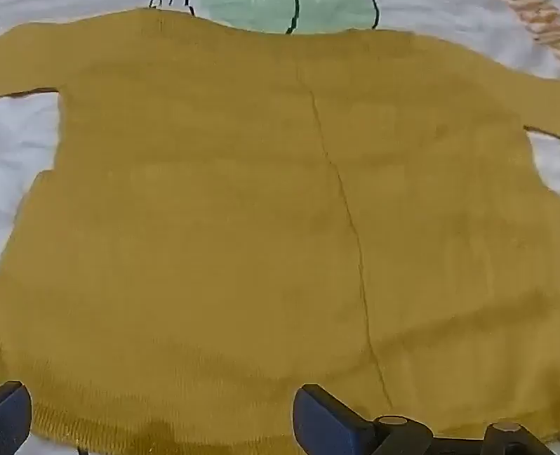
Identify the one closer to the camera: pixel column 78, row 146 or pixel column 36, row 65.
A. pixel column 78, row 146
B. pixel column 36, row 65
A. pixel column 78, row 146
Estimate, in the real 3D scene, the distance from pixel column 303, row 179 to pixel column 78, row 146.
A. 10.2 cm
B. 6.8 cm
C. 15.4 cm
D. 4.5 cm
C. 15.4 cm
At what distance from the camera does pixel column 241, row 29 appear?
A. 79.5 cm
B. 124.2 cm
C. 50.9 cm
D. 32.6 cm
C. 50.9 cm
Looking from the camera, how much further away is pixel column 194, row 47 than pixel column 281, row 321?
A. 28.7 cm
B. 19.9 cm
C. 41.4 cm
B. 19.9 cm
